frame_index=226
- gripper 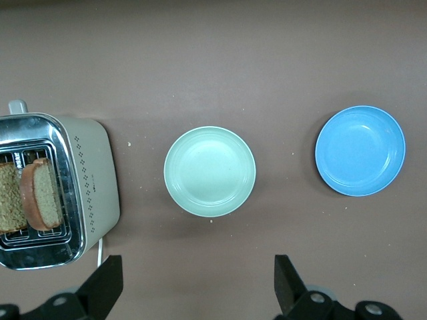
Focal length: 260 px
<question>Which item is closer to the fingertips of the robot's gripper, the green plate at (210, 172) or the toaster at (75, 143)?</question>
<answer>toaster</answer>
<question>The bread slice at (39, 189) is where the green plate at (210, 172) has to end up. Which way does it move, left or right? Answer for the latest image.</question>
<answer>left</answer>
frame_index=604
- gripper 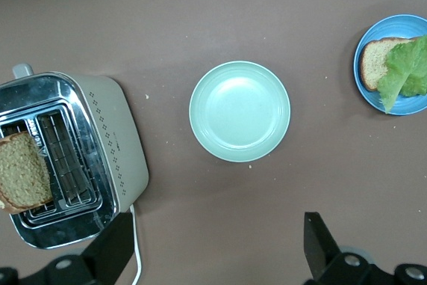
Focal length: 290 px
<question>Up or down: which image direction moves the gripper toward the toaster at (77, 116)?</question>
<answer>up</answer>
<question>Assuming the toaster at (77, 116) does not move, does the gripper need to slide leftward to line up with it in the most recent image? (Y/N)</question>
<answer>Y</answer>
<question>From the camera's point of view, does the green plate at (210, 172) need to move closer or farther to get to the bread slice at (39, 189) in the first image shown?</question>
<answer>closer</answer>
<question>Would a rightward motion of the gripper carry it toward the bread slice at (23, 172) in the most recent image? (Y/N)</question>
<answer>N</answer>
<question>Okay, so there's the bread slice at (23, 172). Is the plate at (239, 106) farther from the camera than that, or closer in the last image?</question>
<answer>farther</answer>
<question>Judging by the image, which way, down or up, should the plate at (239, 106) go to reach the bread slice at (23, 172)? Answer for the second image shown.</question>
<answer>down</answer>
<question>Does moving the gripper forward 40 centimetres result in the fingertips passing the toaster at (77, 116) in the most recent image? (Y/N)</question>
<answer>Y</answer>
